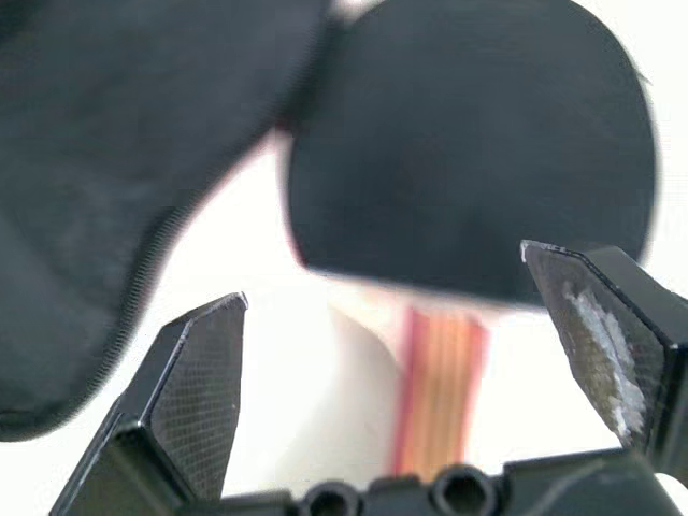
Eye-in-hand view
In terms of distance to the camera, between the spot at (333, 51) and the spot at (674, 468) the larger belongs to the spot at (333, 51).
In terms of distance to the camera, between the spot at (598, 307) and the spot at (385, 467) the larger belongs to the spot at (385, 467).
In terms of distance to the camera, between the spot at (215, 426) and the spot at (341, 443) the larger belongs to the spot at (341, 443).
